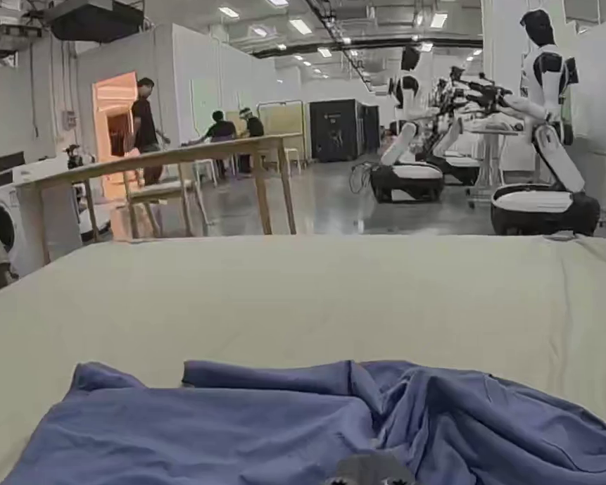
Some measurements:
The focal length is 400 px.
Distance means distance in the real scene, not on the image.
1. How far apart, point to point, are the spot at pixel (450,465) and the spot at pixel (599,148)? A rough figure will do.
3.6 m
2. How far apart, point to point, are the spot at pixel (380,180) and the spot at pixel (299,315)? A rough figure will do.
3.3 m
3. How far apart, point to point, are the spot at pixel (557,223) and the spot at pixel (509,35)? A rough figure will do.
4.2 m
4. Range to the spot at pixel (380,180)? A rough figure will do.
3.7 m
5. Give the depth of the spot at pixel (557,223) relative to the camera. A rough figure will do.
2.1 m
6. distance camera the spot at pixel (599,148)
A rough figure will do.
2.7 m
